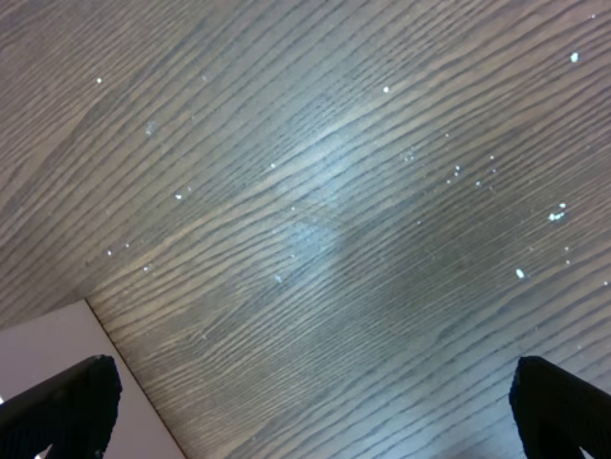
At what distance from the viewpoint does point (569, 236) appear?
27.4cm

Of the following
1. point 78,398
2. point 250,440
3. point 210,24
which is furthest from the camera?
point 250,440

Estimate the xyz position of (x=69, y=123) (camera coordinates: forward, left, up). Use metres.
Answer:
(0.327, 0.187, 0.084)

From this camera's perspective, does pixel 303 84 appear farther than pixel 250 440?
No

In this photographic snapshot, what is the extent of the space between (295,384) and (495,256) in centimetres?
17.4

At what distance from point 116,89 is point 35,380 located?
212mm

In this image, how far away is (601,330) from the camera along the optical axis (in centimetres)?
27.6

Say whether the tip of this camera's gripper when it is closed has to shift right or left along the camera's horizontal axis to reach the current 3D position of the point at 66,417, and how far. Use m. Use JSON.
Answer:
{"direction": "left", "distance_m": 0.046}

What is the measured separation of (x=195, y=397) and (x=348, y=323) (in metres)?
0.14

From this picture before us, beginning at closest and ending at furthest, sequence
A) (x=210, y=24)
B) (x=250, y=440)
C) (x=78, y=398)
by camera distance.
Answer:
(x=78, y=398) < (x=210, y=24) < (x=250, y=440)

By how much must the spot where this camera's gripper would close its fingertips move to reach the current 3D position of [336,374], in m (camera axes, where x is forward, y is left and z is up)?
(0.215, -0.023, -0.074)

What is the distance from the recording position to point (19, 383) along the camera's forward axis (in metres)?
0.25

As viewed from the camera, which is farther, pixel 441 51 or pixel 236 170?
pixel 236 170

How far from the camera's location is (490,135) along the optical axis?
27.6cm

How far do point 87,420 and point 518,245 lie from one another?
274 millimetres

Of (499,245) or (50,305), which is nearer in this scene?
(499,245)

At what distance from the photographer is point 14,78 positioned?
1.084 feet

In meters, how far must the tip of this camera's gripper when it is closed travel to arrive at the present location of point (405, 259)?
0.21

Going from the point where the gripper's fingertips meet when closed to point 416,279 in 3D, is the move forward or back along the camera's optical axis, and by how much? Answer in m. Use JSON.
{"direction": "forward", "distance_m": 0.199}

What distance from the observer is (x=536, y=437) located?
84 millimetres

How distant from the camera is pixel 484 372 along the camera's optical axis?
29.2cm

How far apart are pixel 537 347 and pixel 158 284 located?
0.28m

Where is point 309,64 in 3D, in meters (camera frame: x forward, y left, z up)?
(0.292, -0.003, 0.117)

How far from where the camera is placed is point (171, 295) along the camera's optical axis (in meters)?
0.33

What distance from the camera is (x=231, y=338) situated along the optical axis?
1.056ft

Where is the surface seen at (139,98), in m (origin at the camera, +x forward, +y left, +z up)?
(0.315, 0.127, 0.100)

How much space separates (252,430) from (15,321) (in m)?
0.22
